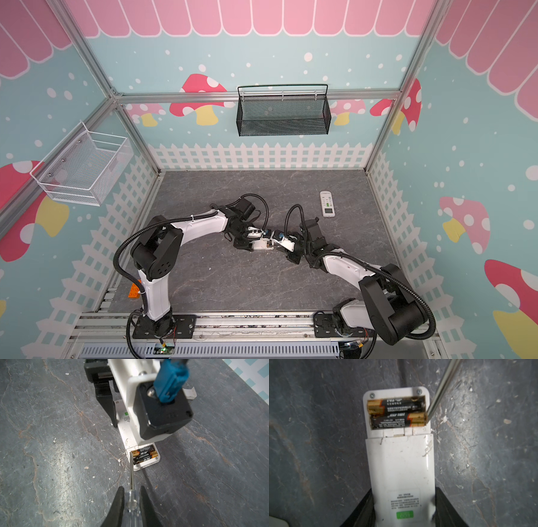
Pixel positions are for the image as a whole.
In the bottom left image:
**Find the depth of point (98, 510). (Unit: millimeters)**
I'd say 137 mm.

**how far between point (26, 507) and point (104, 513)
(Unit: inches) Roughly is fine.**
I get 4 in.

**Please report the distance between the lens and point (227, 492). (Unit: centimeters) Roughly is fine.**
The camera is 17 cm from point (227, 492).

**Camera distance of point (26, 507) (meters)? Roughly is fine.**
Estimated at 0.13 m.

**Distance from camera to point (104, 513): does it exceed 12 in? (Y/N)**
N

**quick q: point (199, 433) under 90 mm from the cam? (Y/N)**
N

